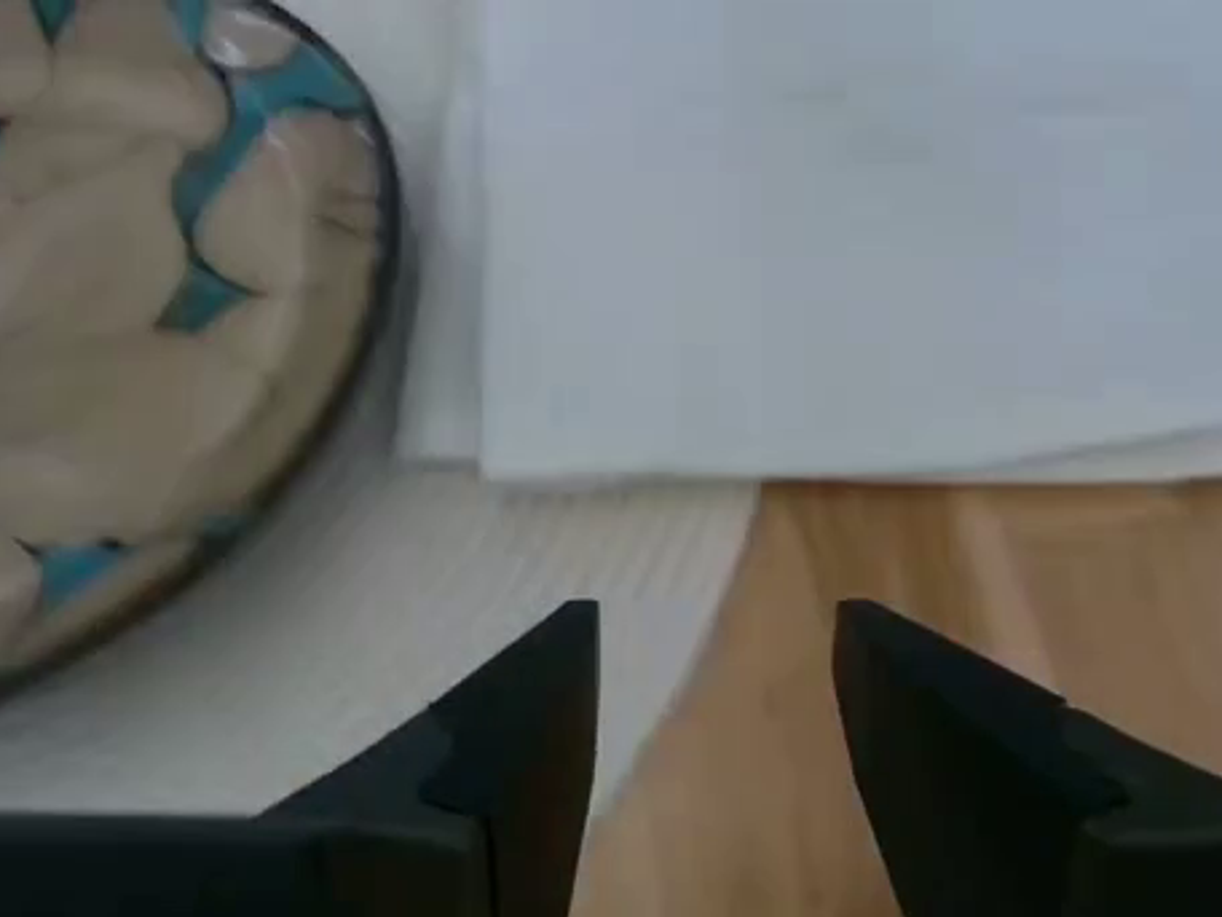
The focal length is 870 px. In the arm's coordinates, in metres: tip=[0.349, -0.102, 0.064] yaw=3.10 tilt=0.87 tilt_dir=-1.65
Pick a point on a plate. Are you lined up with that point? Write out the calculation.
Plate: at (17, 349)
Where the gripper would land if lowered vertically: (678, 761)
Gap right in the picture ≈ -0.146 m
Gap up in the picture ≈ 0.083 m
Picture right, in the arm's axes = (cos(yaw), sin(yaw)) = (cos(3.10), sin(3.10)) = (-0.999, 0.042)
Picture up, in the arm's axes = (-sin(yaw), cos(yaw)) = (-0.042, -0.999)
Move = gap right × picture right + gap up × picture up = -0.146 × (-0.999, 0.042) + 0.083 × (-0.042, -0.999) = (0.142, -0.089) m
Target = tip + move = (0.349, -0.102) + (0.142, -0.089) = (0.491, -0.191) m
Distance to move = √(0.142² + (-0.089)²) = 0.168 m
Lined up (within 0.02 m)? 0.168 ≥ 0.02, so no
